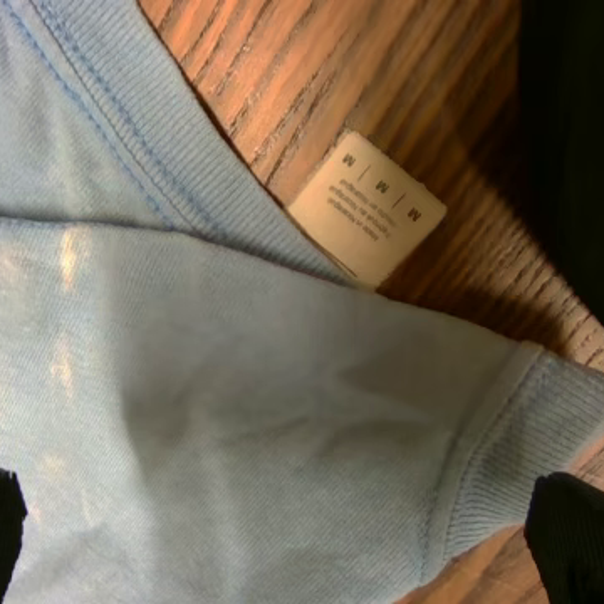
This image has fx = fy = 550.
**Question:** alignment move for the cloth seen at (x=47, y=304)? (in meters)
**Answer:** Go 0.056 metres left and 0.015 metres up.

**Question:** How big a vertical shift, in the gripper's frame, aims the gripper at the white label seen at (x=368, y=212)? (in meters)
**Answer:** Roughly 0.040 metres up.

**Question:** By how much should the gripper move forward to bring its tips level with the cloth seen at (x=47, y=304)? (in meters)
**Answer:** 0.048 metres.

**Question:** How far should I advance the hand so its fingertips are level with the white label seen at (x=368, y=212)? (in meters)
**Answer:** Approximately 0.040 metres.

